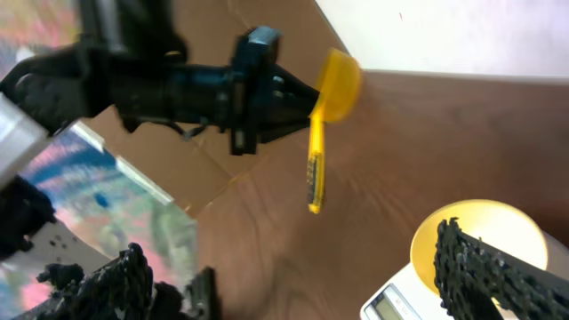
How far into the scene is the spot at [320, 232], counting from the camera? Answer: Roughly 575 millimeters.
Distance of the spot at [531, 89] from the lens? Answer: The depth is 486 millimeters.
Which one is more in the foreground, the spot at [251, 103] or the spot at [221, 296]? Answer: The spot at [251, 103], by the look of it.
Please give distance of the spot at [234, 120] from the spot at [531, 89]. Answer: roughly 526 millimeters
